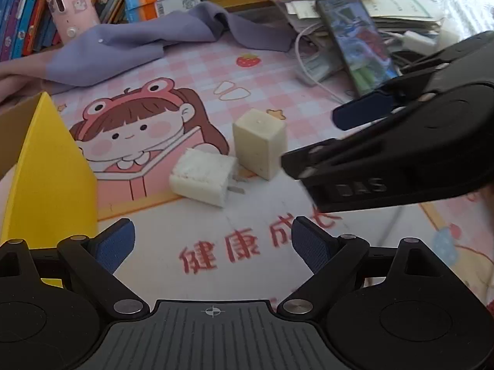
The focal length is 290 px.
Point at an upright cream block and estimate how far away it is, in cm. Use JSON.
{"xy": [260, 147], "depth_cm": 24.2}
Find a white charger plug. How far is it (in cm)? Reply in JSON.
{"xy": [204, 175], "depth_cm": 24.7}
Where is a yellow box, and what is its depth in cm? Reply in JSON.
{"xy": [31, 171], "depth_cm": 16.1}
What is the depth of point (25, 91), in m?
0.460
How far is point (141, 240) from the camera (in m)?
0.239
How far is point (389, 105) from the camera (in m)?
0.160
